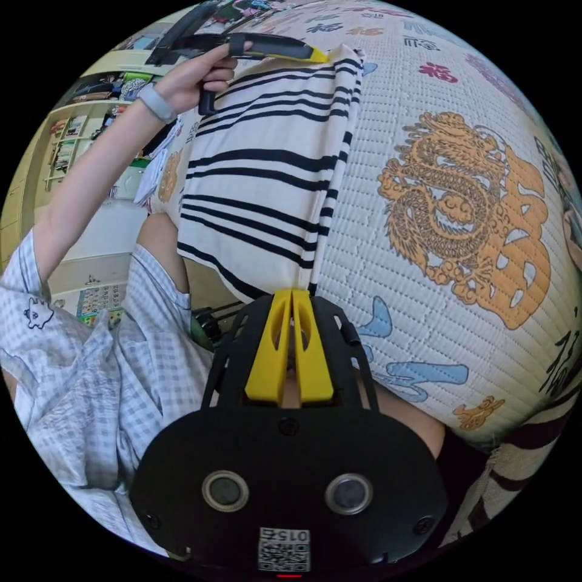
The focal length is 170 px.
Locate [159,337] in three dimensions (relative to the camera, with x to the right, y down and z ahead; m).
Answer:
(-0.260, 0.082, 0.267)

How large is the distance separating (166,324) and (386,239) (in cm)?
40.6

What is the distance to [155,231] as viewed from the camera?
0.365m

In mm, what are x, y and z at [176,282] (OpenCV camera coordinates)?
(-306, -35, 391)

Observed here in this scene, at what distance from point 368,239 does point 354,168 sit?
64mm

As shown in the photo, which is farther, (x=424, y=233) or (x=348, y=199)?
(x=348, y=199)

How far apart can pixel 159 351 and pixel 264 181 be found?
320 millimetres

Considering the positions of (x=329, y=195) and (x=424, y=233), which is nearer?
(x=424, y=233)

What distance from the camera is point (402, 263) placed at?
0.111m

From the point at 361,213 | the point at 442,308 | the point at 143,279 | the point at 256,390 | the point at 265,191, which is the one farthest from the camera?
the point at 143,279

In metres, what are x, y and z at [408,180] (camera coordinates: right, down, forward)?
(0.090, -0.088, 0.094)

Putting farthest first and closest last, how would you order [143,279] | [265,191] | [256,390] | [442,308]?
[143,279] → [265,191] → [442,308] → [256,390]

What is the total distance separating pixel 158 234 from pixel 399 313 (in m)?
0.551

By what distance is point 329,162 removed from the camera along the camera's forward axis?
0.118 meters

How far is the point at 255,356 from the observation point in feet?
0.242

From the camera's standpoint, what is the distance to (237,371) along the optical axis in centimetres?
6.6

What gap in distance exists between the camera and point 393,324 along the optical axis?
12.0 cm

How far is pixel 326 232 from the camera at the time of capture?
0.456ft

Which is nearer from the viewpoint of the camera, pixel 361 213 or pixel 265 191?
pixel 361 213

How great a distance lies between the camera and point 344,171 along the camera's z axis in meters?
0.121

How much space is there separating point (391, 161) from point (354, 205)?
5.1 cm

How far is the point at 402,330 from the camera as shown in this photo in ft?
0.379

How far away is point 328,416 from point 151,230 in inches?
21.98
